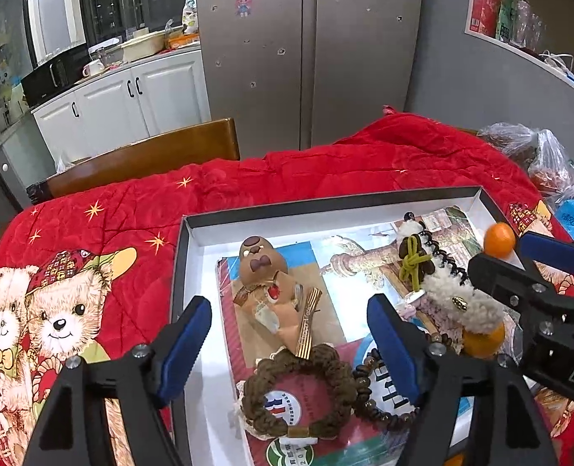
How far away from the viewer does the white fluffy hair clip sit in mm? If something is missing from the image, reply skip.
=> 149
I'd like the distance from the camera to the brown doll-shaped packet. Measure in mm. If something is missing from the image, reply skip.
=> 147
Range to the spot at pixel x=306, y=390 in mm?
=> 143
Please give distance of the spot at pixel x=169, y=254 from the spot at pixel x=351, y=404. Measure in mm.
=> 194
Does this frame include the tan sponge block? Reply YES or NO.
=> NO
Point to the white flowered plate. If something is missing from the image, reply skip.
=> skip
